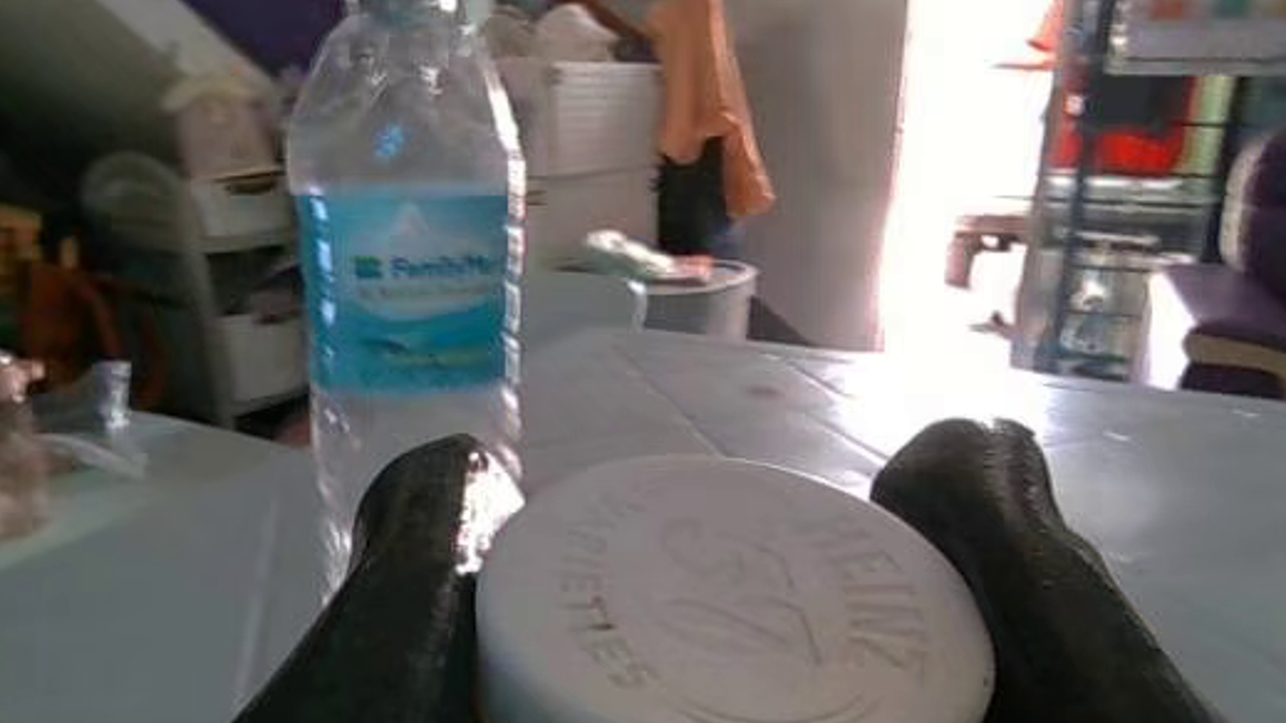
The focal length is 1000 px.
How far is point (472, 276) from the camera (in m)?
0.245
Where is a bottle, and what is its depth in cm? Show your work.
Location: (405, 162)
Edge pixels: (303, 254), (522, 234)
Size in the image = √((522 - 303)² + (254 - 234)²) = 220 px
Actual size ≈ 5.4 cm
Depth = focal length · actual size / size in the image = 1000 · 5.4 / 220 = 24.5 cm
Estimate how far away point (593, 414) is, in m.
0.570
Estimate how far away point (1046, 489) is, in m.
0.082
